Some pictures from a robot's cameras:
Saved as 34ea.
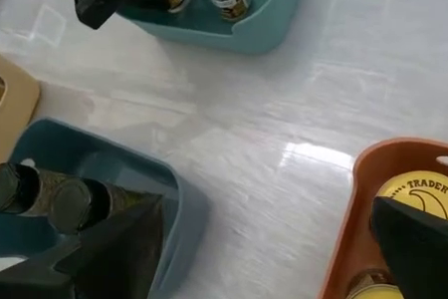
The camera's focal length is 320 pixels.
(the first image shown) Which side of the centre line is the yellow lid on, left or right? right
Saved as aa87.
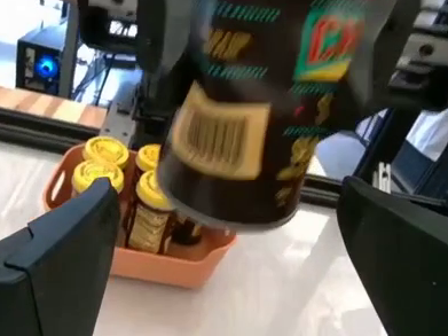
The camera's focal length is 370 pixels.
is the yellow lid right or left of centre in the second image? left
